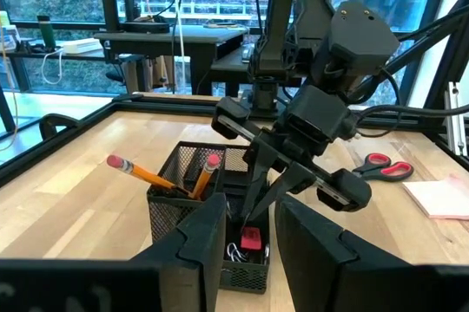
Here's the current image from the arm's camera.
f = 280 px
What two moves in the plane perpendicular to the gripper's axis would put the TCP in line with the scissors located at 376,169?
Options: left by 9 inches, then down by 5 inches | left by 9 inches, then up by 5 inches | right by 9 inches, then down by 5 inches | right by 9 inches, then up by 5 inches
right by 9 inches, then down by 5 inches
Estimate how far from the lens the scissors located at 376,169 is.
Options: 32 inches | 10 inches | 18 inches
18 inches
